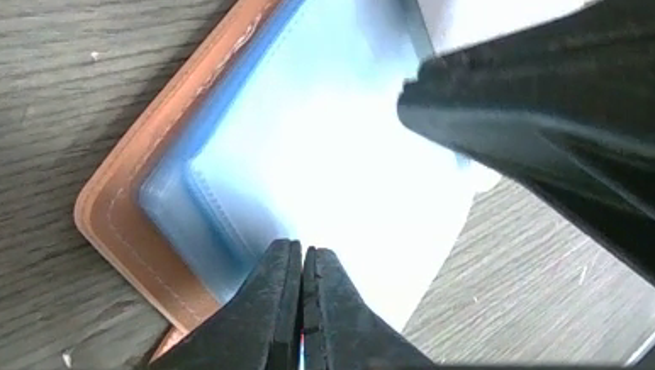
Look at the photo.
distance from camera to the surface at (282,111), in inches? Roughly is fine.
I'd say 6 in.
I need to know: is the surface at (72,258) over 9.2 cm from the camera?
yes
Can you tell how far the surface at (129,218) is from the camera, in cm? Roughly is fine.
Maybe 12 cm.
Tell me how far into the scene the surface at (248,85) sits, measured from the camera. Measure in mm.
About 134 mm from the camera.
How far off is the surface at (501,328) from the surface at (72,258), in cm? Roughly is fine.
They're about 19 cm apart.
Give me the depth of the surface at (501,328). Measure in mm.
About 271 mm.
